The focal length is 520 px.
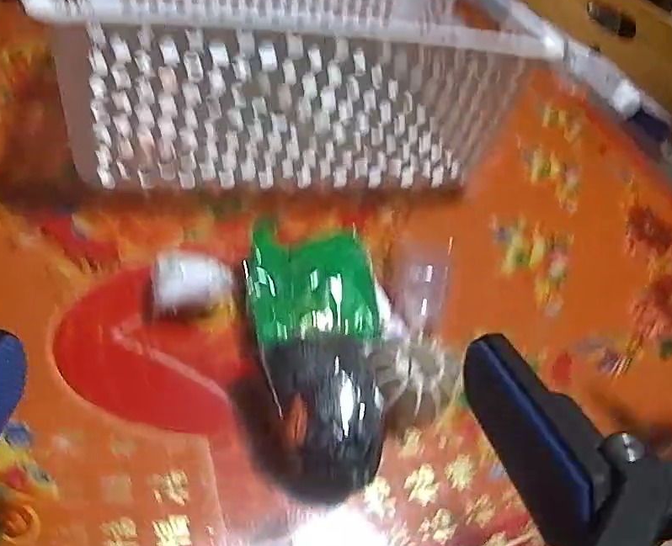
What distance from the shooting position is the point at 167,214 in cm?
29.3

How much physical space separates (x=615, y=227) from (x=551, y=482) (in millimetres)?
373

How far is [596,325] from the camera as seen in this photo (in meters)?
0.313

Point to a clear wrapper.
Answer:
(419, 276)

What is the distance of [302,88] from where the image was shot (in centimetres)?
24.8

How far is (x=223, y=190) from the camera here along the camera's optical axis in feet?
1.038

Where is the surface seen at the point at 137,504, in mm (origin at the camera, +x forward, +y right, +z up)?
(188, -76, -99)

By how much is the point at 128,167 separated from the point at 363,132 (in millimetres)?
135

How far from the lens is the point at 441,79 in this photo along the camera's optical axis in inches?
10.48

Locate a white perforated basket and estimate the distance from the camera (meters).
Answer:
[268,74], 0.236 meters

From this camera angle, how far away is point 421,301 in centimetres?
28.0

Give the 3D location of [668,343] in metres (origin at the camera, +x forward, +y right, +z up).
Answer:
(0.316, 0.241, -0.061)

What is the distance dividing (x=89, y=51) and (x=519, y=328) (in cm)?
27.9

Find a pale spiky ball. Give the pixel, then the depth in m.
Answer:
[415,377], 0.219 m

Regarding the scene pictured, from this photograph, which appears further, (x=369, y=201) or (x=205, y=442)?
(x=369, y=201)

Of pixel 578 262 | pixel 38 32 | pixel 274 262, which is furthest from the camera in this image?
pixel 38 32

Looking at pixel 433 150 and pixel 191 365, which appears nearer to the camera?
pixel 191 365

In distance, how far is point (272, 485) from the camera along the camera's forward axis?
0.210 m

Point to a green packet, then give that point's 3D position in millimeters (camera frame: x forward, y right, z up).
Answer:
[314, 293], at (259, -11, -10)

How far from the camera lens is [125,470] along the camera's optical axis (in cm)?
19.6

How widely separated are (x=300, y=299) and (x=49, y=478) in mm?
145
